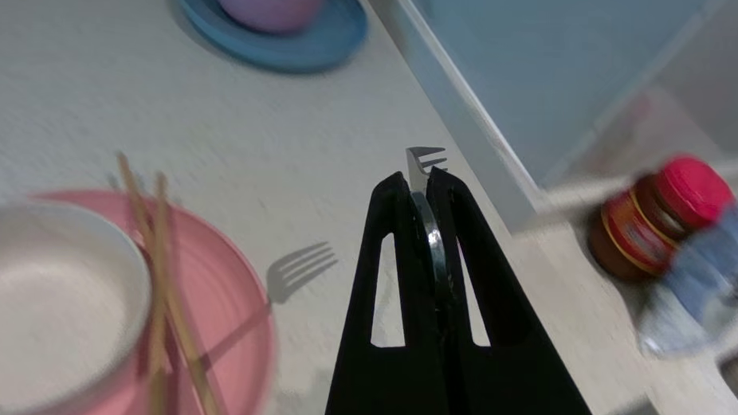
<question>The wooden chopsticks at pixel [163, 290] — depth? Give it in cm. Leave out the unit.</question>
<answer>31</answer>
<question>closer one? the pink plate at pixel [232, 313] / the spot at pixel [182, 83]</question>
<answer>pink plate at pixel [232, 313]</answer>
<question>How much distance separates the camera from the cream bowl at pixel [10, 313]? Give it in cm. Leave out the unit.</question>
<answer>29</answer>
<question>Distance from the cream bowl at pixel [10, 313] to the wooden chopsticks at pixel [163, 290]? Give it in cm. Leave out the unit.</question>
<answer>8</answer>
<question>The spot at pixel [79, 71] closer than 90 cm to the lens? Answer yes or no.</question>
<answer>Yes.</answer>
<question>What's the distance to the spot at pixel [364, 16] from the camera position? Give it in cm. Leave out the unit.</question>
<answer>60</answer>
